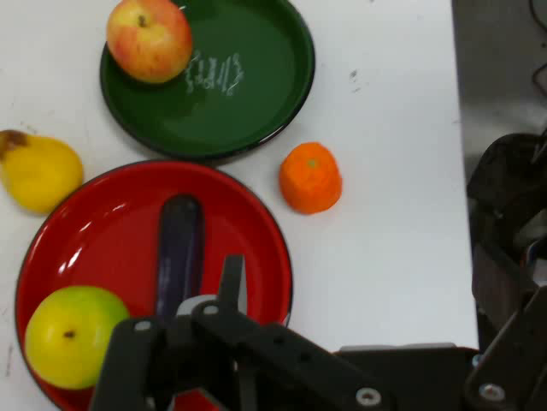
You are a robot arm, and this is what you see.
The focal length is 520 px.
1. I'd like the distance from the camera to the green apple. (in cm) Leave out the unit.
39.0
2. Tell me how far into the scene the eggplant sits, measured from the camera. (in cm) Leave out the unit.
43.6
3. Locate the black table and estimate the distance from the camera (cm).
Can't see any black table.
4. how far point [349, 34] from point [86, 311]
(in cm) Leave out the unit.
38.4
5. The red plate seen at [102, 223] closer than 100 centimeters to the lens? Answer yes or no.
Yes.
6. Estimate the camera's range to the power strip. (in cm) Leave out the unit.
Not found.
